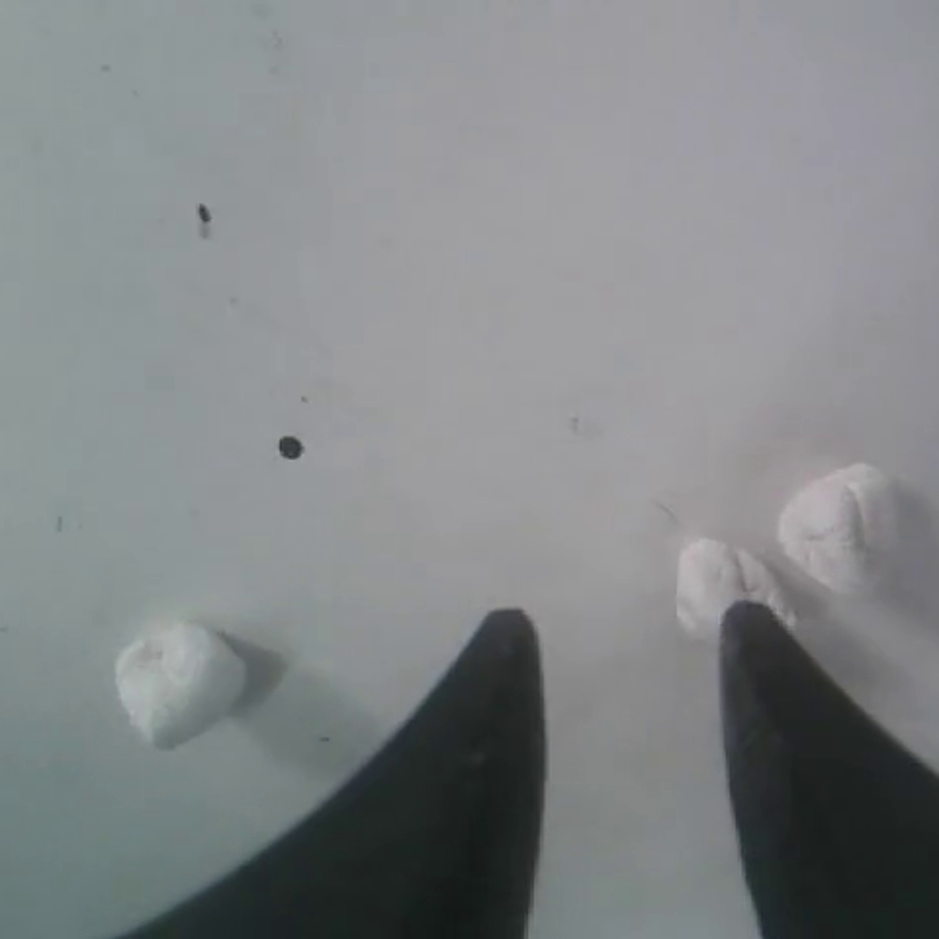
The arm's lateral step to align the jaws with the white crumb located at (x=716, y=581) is 1.9 centimetres to the right.
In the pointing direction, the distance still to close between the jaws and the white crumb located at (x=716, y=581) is 6.1 centimetres.
